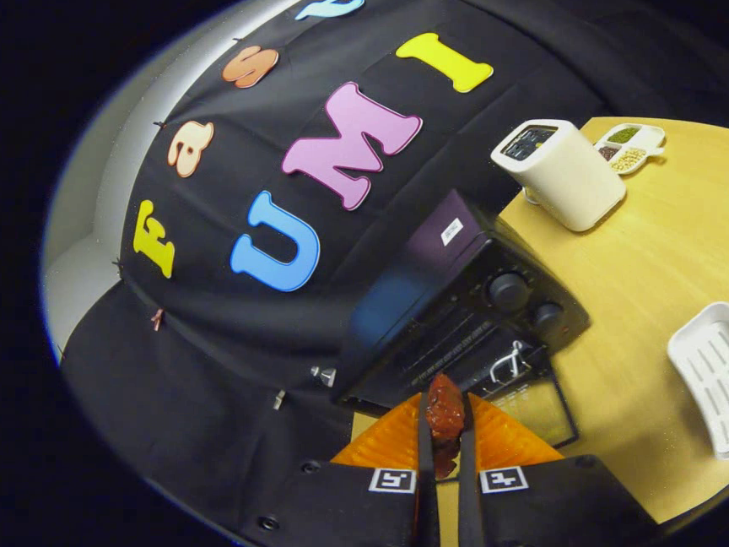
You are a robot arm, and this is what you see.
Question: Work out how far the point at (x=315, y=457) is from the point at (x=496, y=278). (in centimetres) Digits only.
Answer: 105.7

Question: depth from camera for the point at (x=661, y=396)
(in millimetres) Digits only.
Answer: 111

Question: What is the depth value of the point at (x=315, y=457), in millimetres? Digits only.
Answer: 832

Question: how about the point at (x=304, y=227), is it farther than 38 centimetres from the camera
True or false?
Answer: true

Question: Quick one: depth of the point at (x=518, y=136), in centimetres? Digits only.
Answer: 38.5

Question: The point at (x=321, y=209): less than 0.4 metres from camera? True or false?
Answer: false

